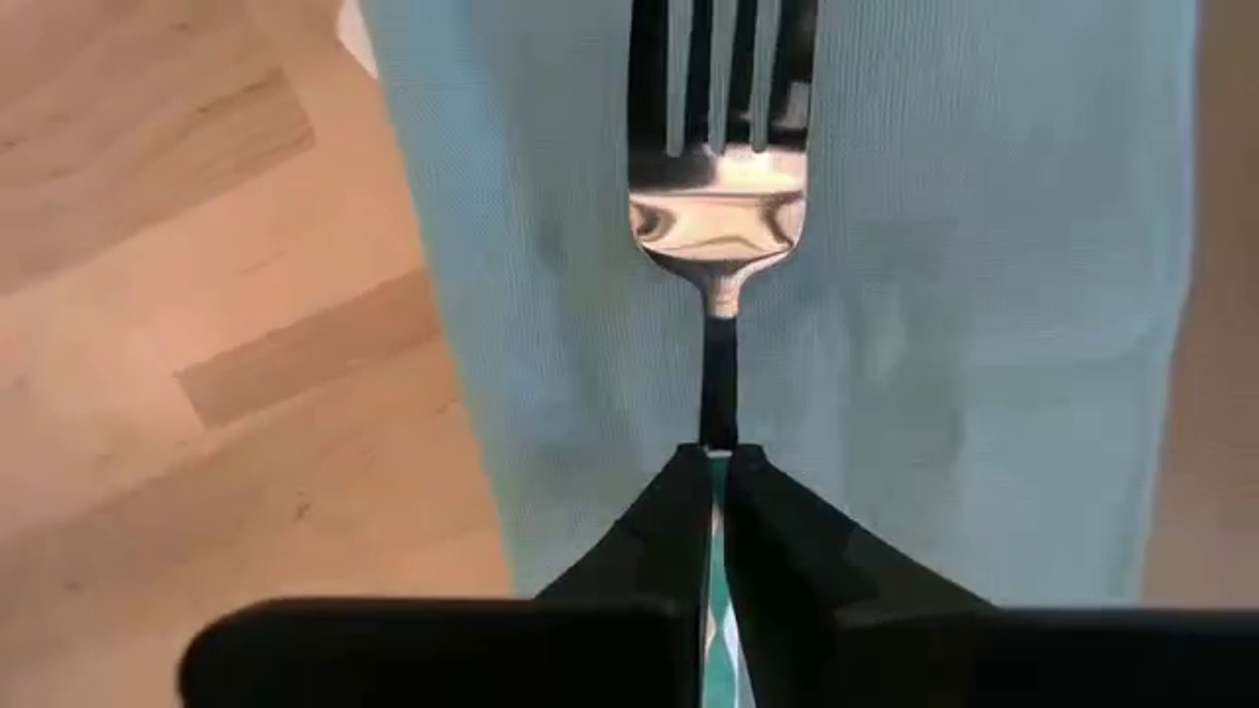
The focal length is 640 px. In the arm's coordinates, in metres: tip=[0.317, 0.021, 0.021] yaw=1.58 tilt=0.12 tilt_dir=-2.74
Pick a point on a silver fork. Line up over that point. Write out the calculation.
Silver fork: pixel (717, 207)
Where the gripper would land: (690, 434)
Offset right in the image ≈ 0.002 m
Offset up in the image ≈ 0.044 m
Image right, in the arm's axes = (cos(yaw), sin(yaw)) = (cos(1.58), sin(1.58)) = (-0.009, 1.000)
Image up, in the arm's axes = (-sin(yaw), cos(yaw)) = (-1.000, -0.009)
Move = offset right × image right + offset up × image up = 0.002 × (-0.009, 1.000) + 0.044 × (-1.000, -0.009) = (-0.044, 0.002) m
New position = tip + move = (0.317, 0.021) + (-0.044, 0.002) = (0.273, 0.023) m
Distance to move = √((-0.044)² + 0.002²) = 0.044 m
Lined up before the move (within 0.02 m)? 0.044 ≥ 0.02, so no
